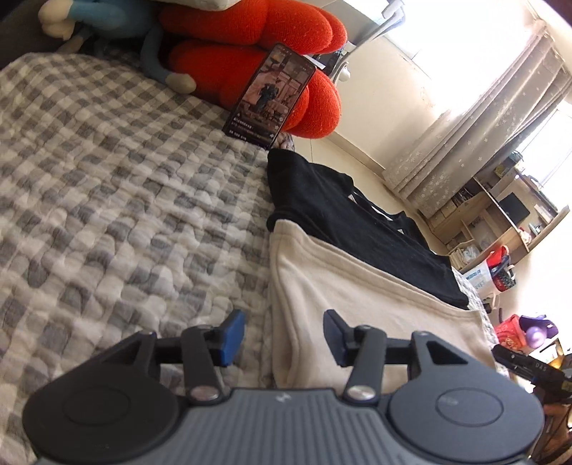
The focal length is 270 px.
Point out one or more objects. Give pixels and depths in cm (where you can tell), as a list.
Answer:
- phone (269, 96): 32.5 cm
- blue plush toy (107, 21)
- red cushion (250, 46): 33.9 cm
- grey-and-white checked quilt (107, 178): 18.5 cm
- cream garment (357, 286): 24.8 cm
- folded black garment (339, 211): 31.7 cm

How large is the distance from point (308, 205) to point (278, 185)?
0.147 ft

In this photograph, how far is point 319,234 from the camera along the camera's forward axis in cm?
23.9

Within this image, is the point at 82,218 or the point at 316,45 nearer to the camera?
the point at 82,218

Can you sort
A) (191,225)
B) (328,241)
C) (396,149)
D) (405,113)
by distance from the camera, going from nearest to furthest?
(191,225), (328,241), (405,113), (396,149)

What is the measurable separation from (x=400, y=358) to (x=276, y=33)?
43.7 centimetres

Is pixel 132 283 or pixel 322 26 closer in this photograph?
pixel 132 283

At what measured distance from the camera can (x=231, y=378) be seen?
14.7 cm

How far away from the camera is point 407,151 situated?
209.0 cm

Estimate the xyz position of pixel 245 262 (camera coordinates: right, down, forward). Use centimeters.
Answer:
(-2.9, 0.8, 21.4)

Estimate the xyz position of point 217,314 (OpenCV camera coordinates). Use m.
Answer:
(-0.043, 0.042, 0.171)

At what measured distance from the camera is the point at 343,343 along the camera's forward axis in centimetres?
10.2

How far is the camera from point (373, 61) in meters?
1.664

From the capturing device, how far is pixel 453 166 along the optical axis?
1940 mm

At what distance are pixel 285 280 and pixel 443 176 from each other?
243.3cm

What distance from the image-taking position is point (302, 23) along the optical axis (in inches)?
11.73

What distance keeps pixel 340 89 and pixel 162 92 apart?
2.036 m

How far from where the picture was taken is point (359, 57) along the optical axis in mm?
1657
